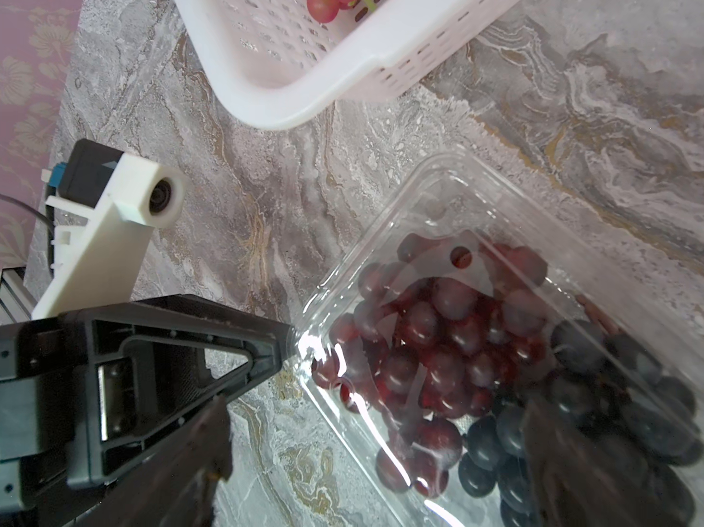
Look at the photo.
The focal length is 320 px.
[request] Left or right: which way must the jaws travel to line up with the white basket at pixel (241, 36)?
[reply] Left
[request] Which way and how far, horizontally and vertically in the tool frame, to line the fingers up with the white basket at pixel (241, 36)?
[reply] Left by 2.2in, up by 3.8in
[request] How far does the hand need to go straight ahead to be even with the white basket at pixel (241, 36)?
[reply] 3.8in
